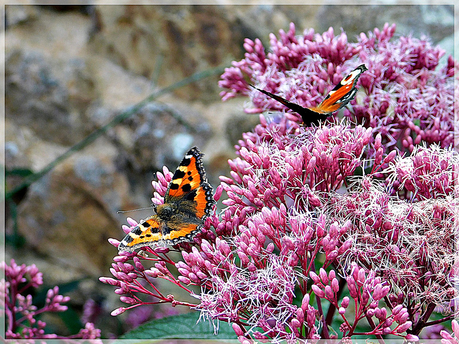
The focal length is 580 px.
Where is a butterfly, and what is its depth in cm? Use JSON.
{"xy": [329, 100], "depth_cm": 23.6}
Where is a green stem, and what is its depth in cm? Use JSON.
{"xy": [110, 125], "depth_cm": 37.0}
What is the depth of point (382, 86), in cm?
26.0
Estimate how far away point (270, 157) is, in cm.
23.1
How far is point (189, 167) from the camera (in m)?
0.234
